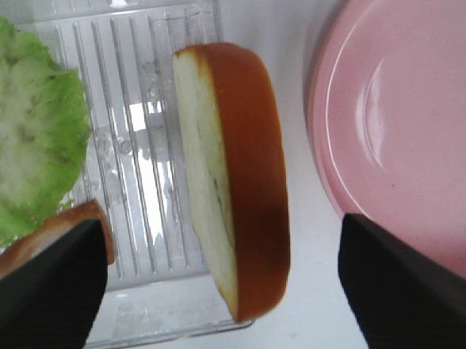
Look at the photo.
[request] Ignoring left-right and up-down, how far ahead of the fingers along the gripper's axis is the bread at [230, 123]?
[reply] 0.8 cm
[request] Going 9.9 cm along the direction the fingers point: short of the plate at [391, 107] still?
a. No
b. Yes
[reply] b
[request] Are the gripper and the plate aligned to within 5 cm?
a. Yes
b. No
[reply] b
[request] how much do we shift the wrist sideways to center the fingers on the bread at [230, 123]
[reply] Right 0.3 cm
